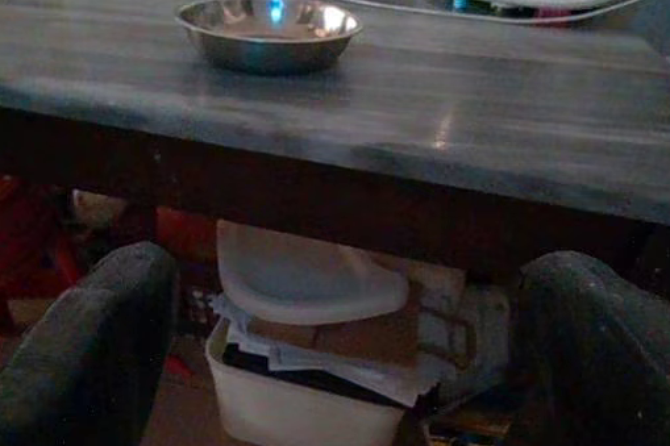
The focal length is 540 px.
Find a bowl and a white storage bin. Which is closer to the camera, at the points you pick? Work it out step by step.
Bowl: at (274, 44), depth ≈ 34.7 cm
White storage bin: at (341, 432), depth ≈ 79.9 cm
Comparison: 34.7 < 79.9
Closer: bowl
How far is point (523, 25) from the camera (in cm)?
55.1
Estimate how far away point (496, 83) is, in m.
0.392
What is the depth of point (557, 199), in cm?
28.3
